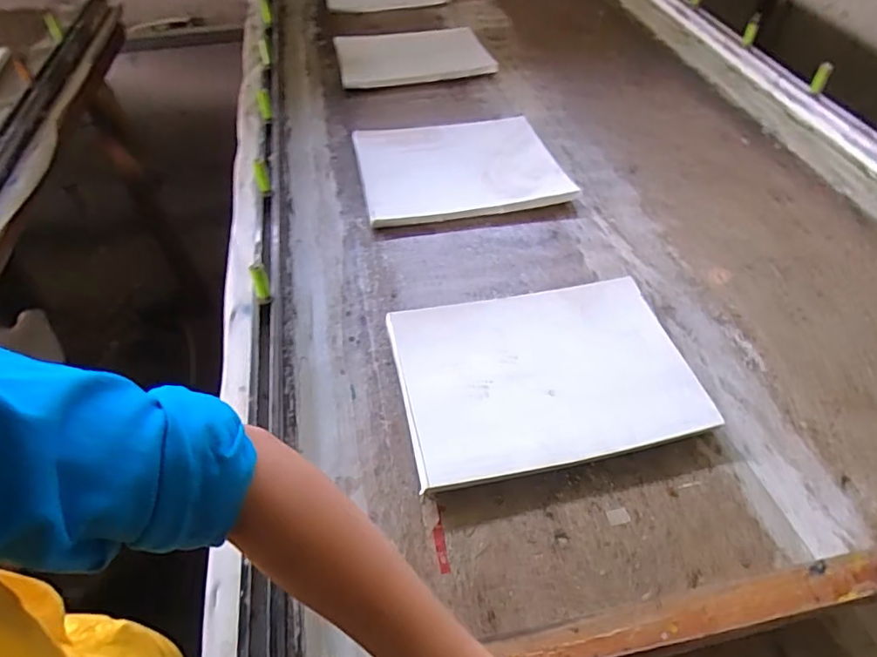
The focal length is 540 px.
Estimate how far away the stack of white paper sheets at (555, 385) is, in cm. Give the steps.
Edges: (414, 464), (715, 404)
Actual span ≈ 29.7 cm
Apparent span = √((715 - 414)² + (464 - 404)²) = 307 px
Depth = focal length · actual span / apparent span = 540 · 29.7 / 307 = 52.2 cm
